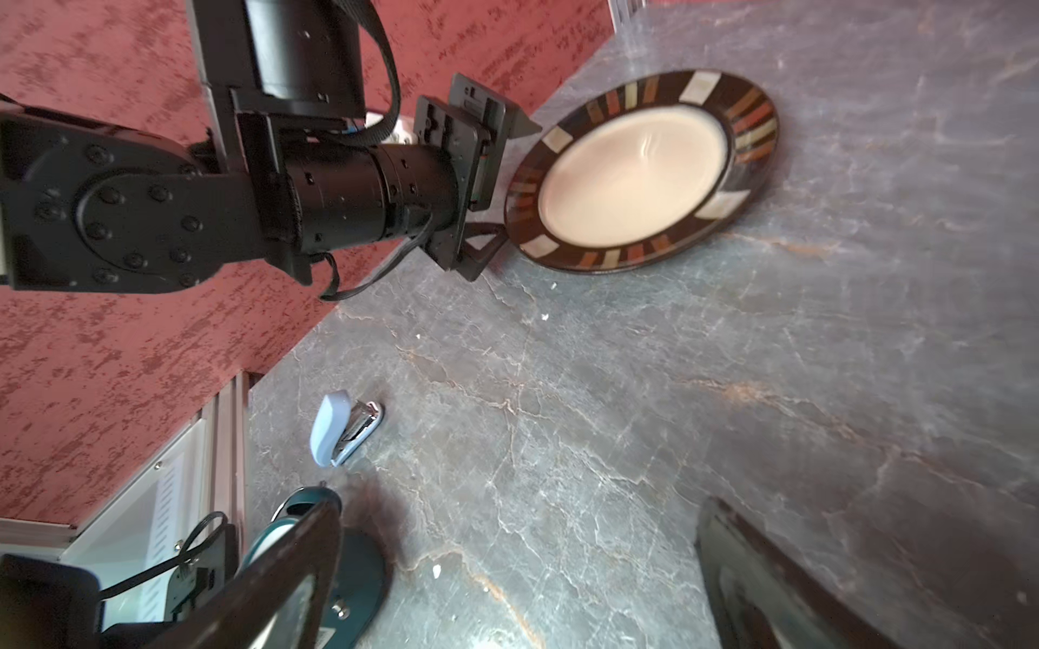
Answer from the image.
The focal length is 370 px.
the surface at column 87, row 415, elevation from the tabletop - 3.4 in
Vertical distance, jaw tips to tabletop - 5.3 in
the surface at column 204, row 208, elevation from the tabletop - 7.8 in
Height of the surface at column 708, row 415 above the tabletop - 0.0 in
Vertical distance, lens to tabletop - 9.0 in
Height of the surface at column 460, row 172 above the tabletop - 4.4 in
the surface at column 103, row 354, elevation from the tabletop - 4.6 in
